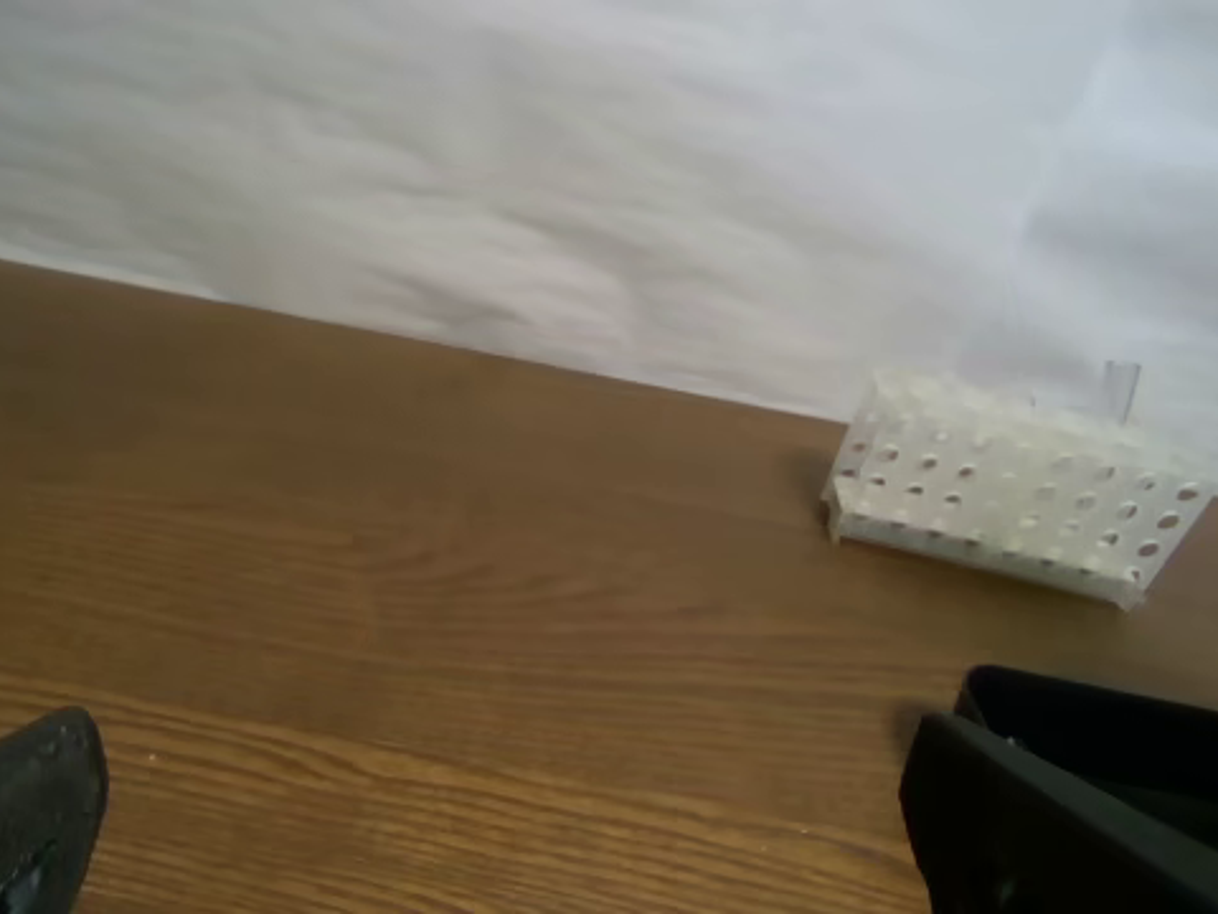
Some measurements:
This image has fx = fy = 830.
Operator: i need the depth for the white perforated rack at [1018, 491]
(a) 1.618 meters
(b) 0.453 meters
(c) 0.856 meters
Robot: b
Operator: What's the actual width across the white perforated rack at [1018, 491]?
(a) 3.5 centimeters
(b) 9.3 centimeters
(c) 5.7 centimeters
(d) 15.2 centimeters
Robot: b
